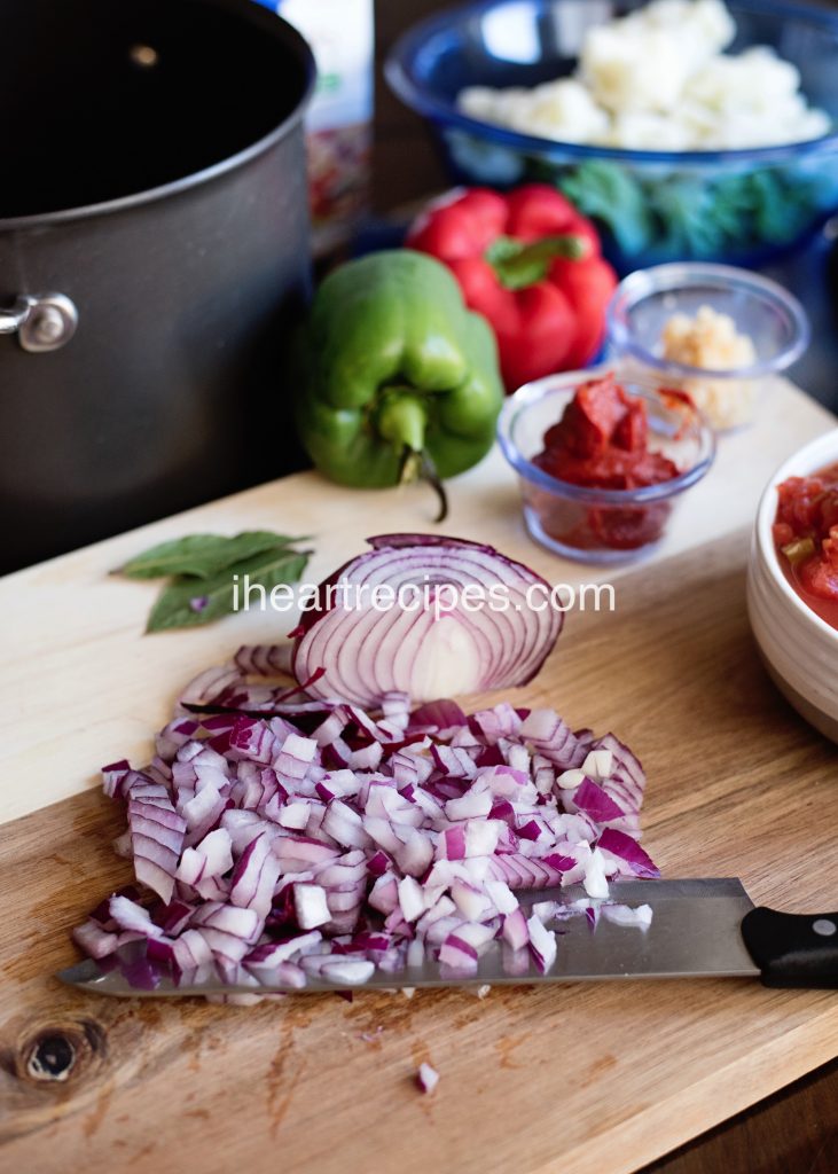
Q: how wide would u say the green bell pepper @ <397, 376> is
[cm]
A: about 7.1cm
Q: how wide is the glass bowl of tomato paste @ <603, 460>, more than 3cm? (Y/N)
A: Y
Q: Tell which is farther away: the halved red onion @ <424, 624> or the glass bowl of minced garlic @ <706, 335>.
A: the glass bowl of minced garlic
